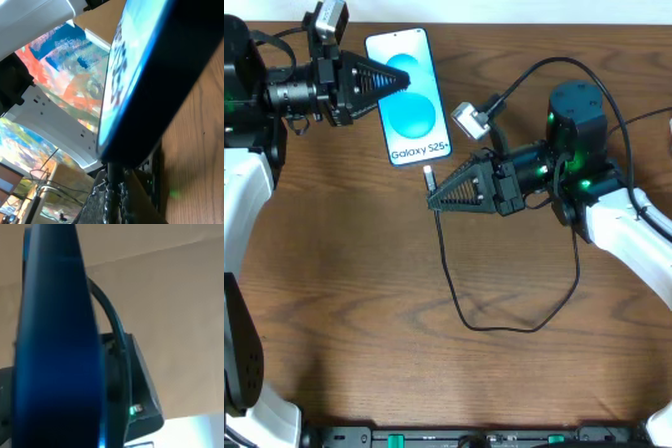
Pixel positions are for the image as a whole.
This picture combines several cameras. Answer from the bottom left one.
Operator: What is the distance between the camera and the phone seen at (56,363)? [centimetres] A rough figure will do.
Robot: 6
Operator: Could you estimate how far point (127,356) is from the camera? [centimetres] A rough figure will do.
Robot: 26
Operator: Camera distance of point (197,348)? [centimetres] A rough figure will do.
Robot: 100
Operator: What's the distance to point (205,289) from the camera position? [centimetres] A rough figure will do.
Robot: 96
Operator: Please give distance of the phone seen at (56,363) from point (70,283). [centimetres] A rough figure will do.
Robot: 2
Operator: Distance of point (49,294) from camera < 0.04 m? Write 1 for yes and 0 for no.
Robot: 0
